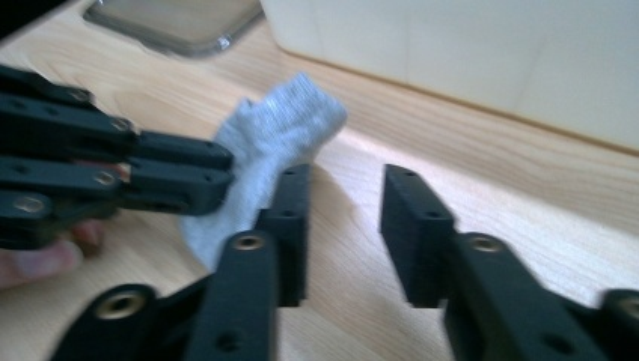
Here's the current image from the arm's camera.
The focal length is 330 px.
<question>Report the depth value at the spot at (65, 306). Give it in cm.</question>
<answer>14.8 centimetres</answer>
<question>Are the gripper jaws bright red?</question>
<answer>No, they're black.</answer>
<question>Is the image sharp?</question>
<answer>No, the image is rather soft and blurry.</answer>
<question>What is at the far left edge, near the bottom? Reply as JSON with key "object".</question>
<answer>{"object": "fingertips"}</answer>
